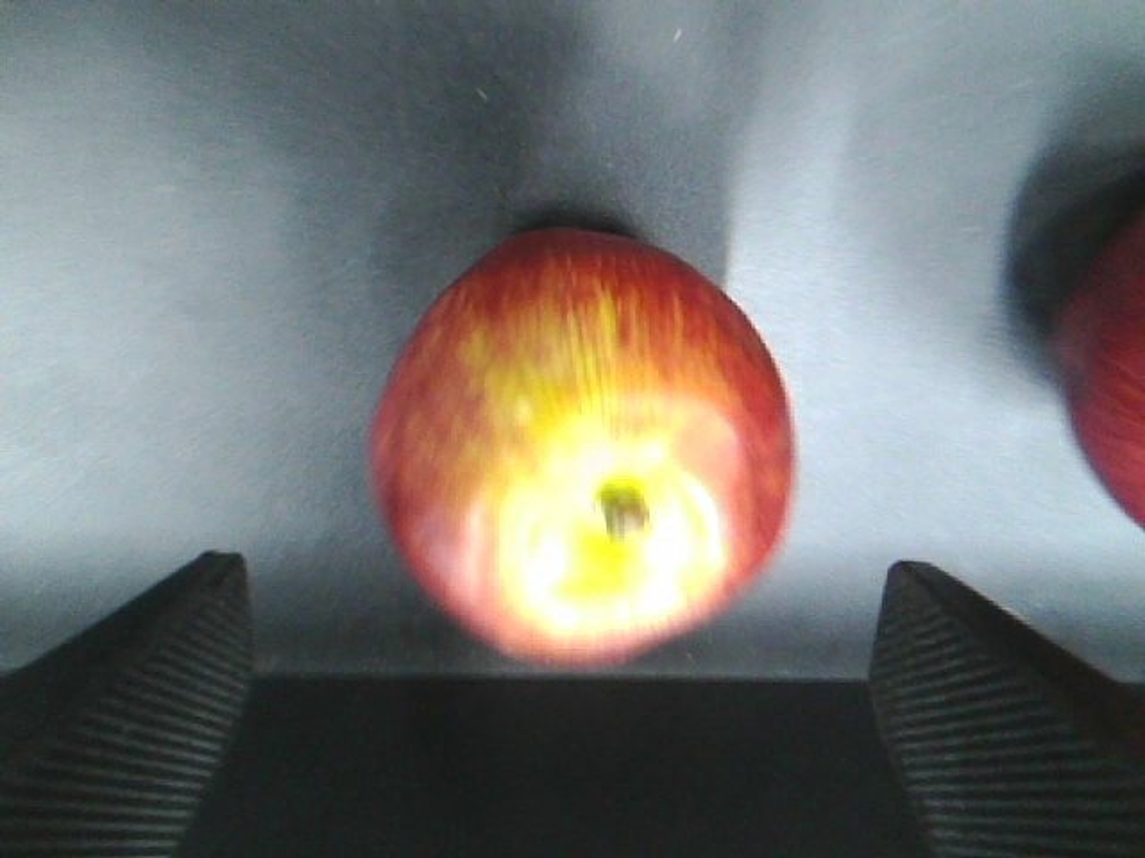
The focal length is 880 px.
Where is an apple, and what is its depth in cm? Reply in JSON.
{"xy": [582, 449], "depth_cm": 12.8}
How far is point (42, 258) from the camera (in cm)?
19.6
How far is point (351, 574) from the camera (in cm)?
23.7
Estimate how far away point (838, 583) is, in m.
0.24
